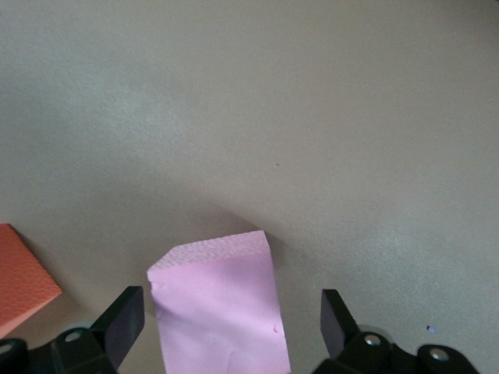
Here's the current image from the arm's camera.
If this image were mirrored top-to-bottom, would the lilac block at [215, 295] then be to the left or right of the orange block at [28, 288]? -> Right.
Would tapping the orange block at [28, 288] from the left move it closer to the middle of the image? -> Yes.
